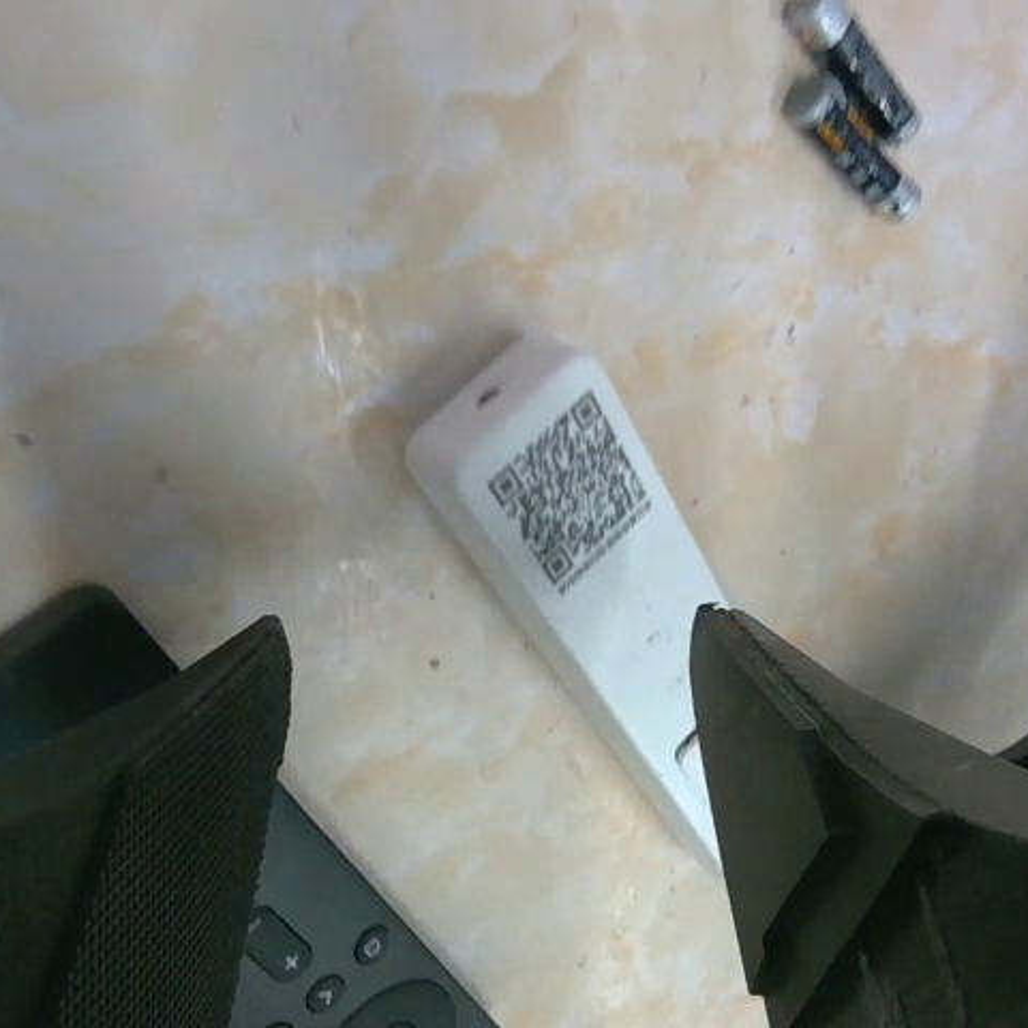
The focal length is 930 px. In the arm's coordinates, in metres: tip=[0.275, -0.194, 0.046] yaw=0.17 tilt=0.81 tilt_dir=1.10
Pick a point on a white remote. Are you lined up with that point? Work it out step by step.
White remote: pixel (530, 461)
Going straight down, the gripper lands at: (409, 578)
Gap right in the picture ≈ 0.012 m
Gap up in the picture ≈ 0.025 m
Picture right, in the arm's axes = (cos(yaw), sin(yaw)) = (cos(0.17), sin(0.17)) = (0.986, 0.169)
Picture up, in the arm's axes = (-sin(yaw), cos(yaw)) = (-0.169, 0.986)
Move = gap right × picture right + gap up × picture up = 0.012 × (0.986, 0.169) + 0.025 × (-0.169, 0.986) = (0.008, 0.027) m
Target = tip + move = (0.275, -0.194) + (0.008, 0.027) = (0.283, -0.167) m
Length of the move = √(0.008² + 0.027²) = 0.028 m
Lined up (within 0.02 m)? 0.028 ≥ 0.02, so no
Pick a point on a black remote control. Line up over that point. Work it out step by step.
Black remote control: pixel (339, 969)
Going straight down, the gripper lands at: (409, 578)
Gap right in the picture ≈ -0.020 m
Gap up in the picture ≈ -0.072 m
Picture right, in the arm's axes = (cos(yaw), sin(yaw)) = (cos(0.17), sin(0.17)) = (0.986, 0.169)
Picture up, in the arm's axes = (-sin(yaw), cos(yaw)) = (-0.169, 0.986)
Move = gap right × picture right + gap up × picture up = -0.020 × (0.986, 0.169) + (-0.072) × (-0.169, 0.986) = (-0.008, -0.074) m
Target = tip + move = (0.275, -0.194) + (-0.008, -0.074) = (0.267, -0.268) m
Length of the move = √((-0.008)² + (-0.074)²) = 0.074 m
Lined up already (within 0.02 m)? 0.074 ≥ 0.02, so no
